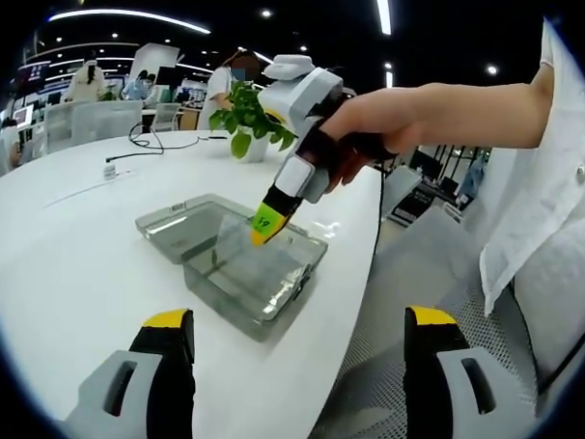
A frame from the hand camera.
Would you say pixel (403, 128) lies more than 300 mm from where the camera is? no
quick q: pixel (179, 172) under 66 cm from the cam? yes
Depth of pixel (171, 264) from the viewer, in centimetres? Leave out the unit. 22.7
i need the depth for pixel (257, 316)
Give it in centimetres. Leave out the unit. 15.7
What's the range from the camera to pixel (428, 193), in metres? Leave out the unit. 2.411
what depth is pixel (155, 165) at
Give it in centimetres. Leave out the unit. 49.1
